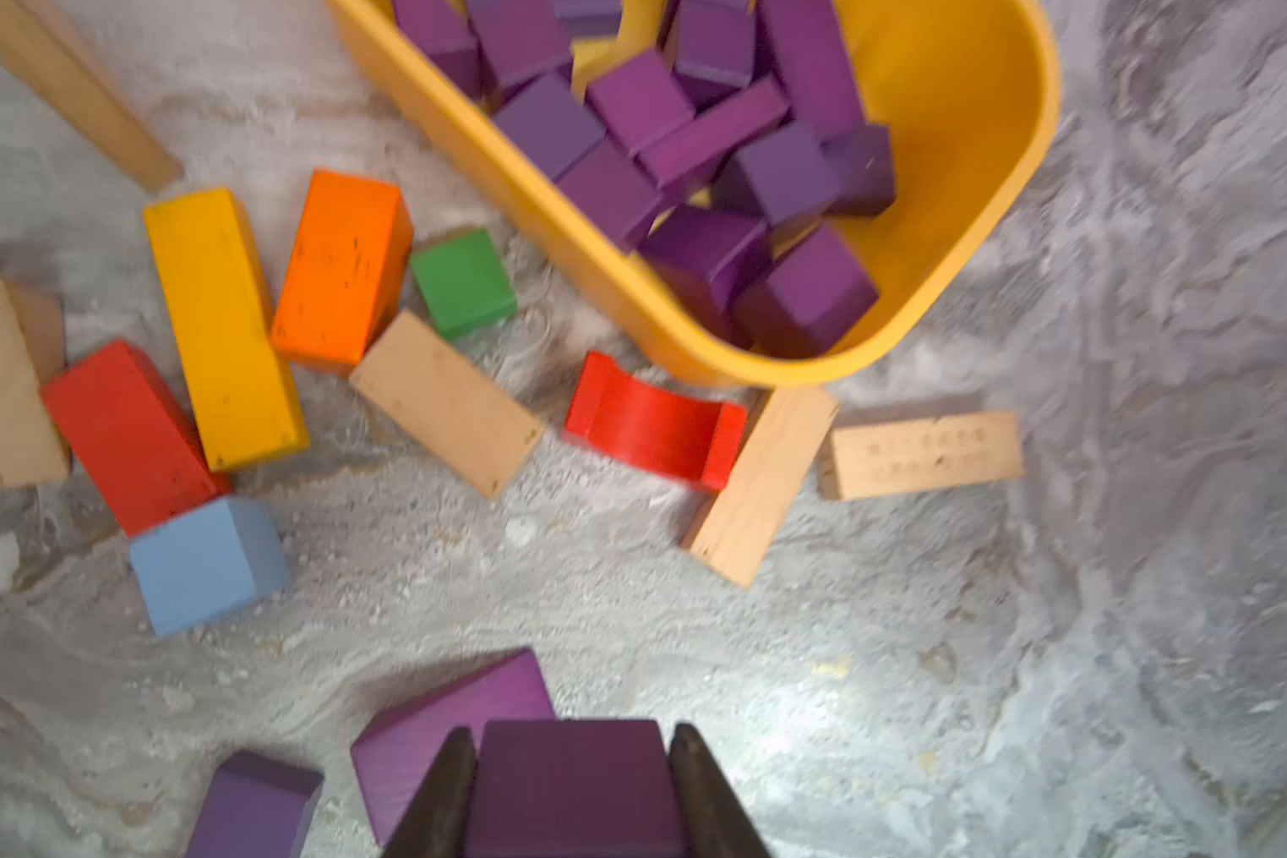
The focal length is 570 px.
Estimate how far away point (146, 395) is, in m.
0.19
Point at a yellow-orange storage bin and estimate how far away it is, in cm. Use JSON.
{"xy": [950, 41], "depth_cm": 20.2}
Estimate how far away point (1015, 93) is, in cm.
18.6
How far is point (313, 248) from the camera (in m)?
0.19
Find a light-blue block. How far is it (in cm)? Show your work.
Position in the image: (212, 566)
Opposite edges: (187, 512), (228, 611)
Span in the image = sqrt((228 - 187)^2 + (611 - 512)^2) = 107 px
True span: about 3.0 cm
Depth = focal length * true span / span in the image = 570 * 3.0 / 107 = 16.0 cm
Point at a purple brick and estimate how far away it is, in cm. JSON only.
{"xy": [499, 693], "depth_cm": 18.9}
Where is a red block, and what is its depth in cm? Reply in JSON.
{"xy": [122, 422], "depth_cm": 18.6}
